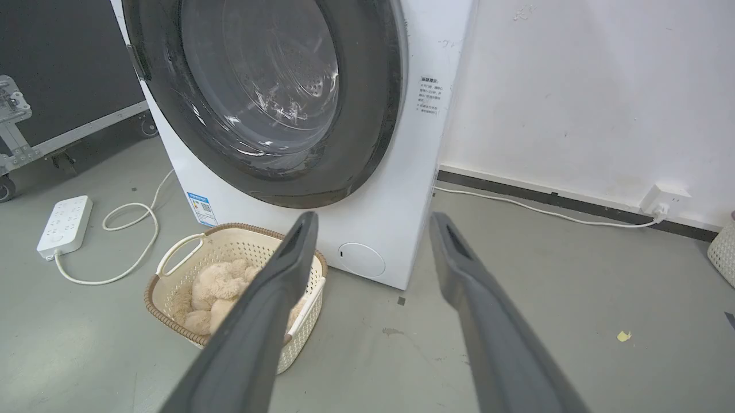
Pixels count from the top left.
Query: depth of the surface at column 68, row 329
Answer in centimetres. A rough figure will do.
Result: 57 cm
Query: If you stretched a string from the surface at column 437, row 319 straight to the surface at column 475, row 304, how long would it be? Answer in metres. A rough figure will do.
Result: 0.62 m
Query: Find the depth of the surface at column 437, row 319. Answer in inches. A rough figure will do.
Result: 25 in
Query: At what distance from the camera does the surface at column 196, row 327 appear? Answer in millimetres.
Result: 517 mm
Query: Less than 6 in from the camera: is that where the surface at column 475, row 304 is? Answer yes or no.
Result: yes
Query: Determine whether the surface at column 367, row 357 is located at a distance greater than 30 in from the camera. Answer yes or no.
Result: no
